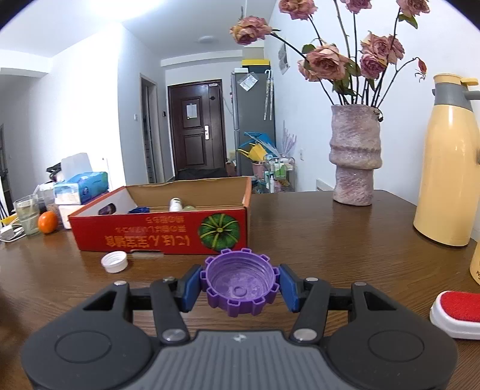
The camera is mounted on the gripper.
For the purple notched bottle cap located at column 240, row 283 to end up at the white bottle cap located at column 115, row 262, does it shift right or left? Left.
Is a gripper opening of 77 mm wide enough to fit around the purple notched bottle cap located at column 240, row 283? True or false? True.
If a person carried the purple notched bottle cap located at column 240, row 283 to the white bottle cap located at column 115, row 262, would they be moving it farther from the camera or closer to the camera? Farther.
